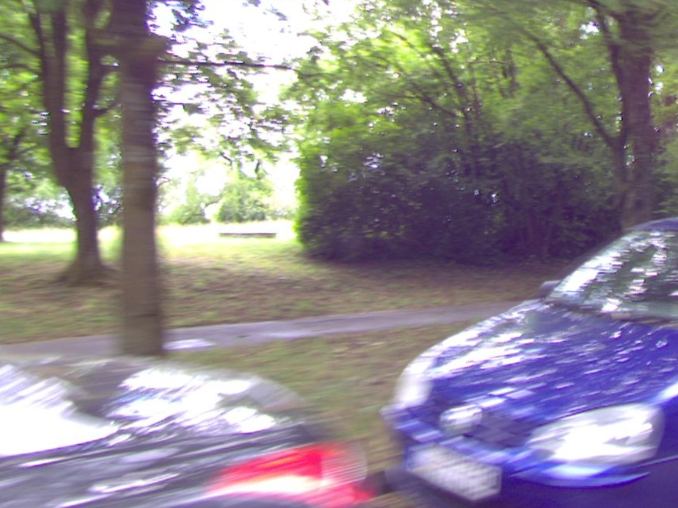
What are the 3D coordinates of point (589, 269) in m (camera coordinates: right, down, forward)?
(1.48, 0.10, 4.57)

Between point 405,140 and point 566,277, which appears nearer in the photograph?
point 566,277

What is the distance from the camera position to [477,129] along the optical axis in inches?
704

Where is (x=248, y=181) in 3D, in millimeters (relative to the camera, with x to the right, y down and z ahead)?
(-6886, -5502, 64713)

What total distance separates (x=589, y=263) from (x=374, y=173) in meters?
12.5

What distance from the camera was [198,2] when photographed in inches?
217

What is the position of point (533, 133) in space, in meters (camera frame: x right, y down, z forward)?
(4.54, -2.71, 18.18)

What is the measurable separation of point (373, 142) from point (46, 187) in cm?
3226

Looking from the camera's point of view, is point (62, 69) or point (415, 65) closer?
point (62, 69)

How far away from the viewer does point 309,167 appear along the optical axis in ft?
56.3

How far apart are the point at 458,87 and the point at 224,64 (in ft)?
18.6

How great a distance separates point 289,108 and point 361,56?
272 cm

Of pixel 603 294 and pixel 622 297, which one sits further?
pixel 622 297

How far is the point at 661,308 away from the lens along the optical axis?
505 centimetres

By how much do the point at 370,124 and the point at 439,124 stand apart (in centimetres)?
213

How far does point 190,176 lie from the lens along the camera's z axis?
54.3m

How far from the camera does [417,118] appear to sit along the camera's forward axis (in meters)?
19.1

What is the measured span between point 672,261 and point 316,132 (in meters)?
13.9

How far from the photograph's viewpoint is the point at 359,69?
19400mm

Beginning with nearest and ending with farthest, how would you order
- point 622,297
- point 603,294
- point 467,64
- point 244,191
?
1. point 603,294
2. point 622,297
3. point 467,64
4. point 244,191

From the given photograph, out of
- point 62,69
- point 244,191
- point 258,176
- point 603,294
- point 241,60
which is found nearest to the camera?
point 603,294

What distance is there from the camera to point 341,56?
60.5ft

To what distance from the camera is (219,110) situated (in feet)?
59.4
